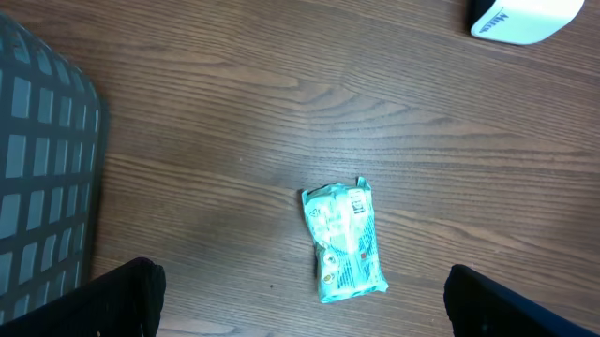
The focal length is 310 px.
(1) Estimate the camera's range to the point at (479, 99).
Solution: ~0.360 meters.
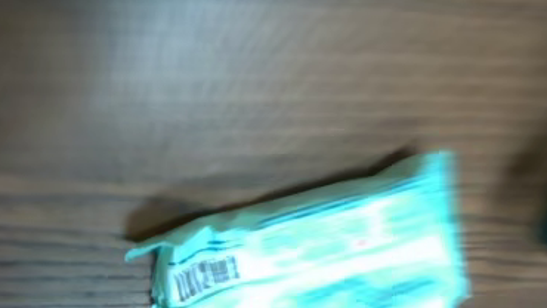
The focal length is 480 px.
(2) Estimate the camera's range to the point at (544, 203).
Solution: ~0.246 meters.
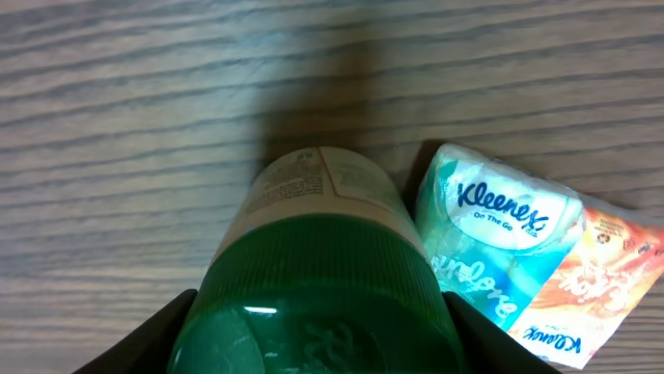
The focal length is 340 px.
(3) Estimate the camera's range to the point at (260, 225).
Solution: ~0.079 meters.
